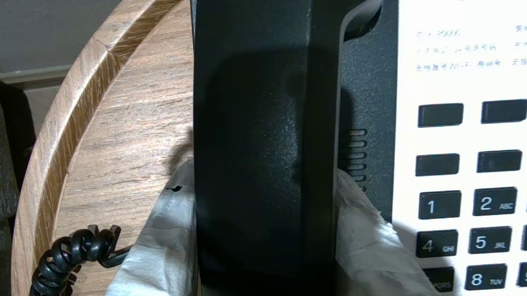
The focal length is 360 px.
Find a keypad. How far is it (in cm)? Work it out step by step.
Position in the image: (493, 198)
Opposite edges: (473, 202), (515, 200)
Span in the image = √((515 − 473)² + (202 − 200)²) = 42 px
True span ≈ 1.5 cm
Depth = focal length × true span ÷ span in the image = 360 × 1.5 ÷ 42 = 12.9 cm
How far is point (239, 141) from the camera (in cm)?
10.3
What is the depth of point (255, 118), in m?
0.101
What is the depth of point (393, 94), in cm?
12.3
